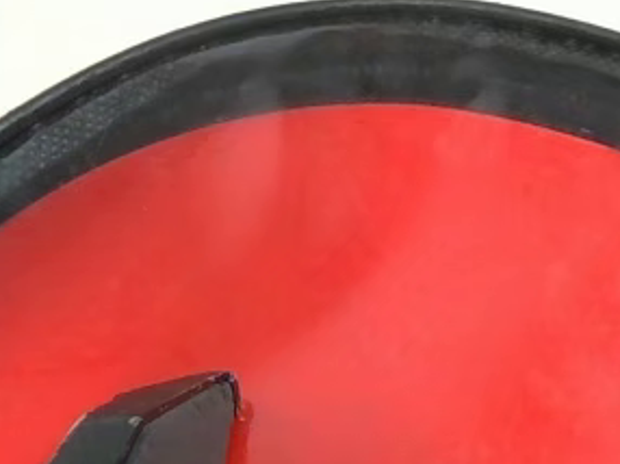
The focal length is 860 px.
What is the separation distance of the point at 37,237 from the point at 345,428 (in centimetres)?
5.1

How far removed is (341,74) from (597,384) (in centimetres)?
6.2

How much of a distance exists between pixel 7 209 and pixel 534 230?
73mm

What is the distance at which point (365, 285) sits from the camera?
0.378 ft

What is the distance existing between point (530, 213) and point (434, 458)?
1.51 inches

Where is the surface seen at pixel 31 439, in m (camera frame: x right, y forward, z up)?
(-0.034, 0.109, -0.026)

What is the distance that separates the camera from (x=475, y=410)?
103 millimetres

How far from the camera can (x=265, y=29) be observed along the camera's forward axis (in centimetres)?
14.3

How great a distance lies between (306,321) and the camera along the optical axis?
0.114m

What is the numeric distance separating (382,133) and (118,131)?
0.039m

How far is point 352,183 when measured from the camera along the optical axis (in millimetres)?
124

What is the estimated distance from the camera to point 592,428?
9.9 cm

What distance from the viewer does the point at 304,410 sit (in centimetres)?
10.6

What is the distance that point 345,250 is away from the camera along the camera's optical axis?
118 millimetres

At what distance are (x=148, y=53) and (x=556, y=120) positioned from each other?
0.064 metres

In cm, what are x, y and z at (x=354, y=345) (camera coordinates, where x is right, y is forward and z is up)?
(0.6, 11.0, -1.5)

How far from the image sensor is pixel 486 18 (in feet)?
0.447

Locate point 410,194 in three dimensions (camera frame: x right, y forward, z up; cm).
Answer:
(1.4, 12.2, 0.5)
